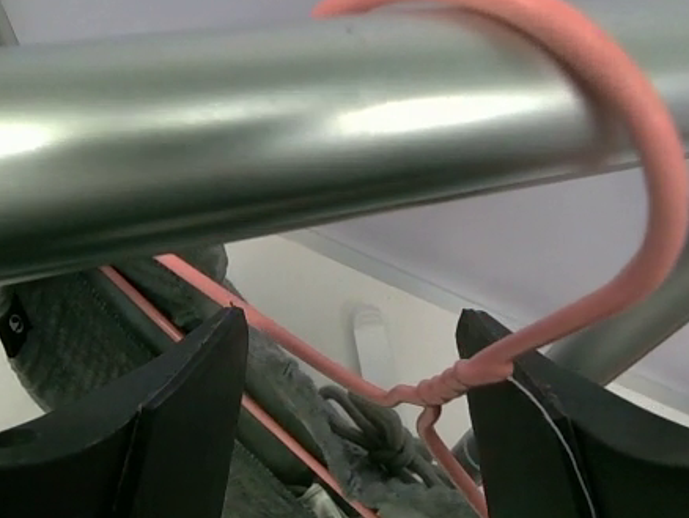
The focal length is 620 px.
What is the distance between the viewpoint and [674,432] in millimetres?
78

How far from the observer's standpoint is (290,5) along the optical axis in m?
0.433

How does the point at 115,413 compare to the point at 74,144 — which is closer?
the point at 74,144

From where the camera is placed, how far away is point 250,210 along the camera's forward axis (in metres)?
0.061

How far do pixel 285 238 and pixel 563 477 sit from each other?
570mm

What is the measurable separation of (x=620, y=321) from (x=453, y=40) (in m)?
0.112

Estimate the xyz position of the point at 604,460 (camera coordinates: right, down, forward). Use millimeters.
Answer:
(29, 22, 66)

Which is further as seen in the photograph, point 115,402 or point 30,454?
point 115,402

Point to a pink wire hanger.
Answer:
(652, 167)

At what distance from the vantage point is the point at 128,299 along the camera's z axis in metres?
0.206

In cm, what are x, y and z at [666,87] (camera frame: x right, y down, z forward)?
(3.5, -1.9, 6.5)

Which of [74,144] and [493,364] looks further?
[493,364]

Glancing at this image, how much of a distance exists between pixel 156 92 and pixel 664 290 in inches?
4.76

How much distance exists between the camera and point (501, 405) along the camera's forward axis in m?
0.111

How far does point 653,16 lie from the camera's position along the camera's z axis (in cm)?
6.7

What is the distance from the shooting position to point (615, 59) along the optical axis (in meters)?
0.061

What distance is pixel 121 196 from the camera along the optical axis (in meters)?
0.057
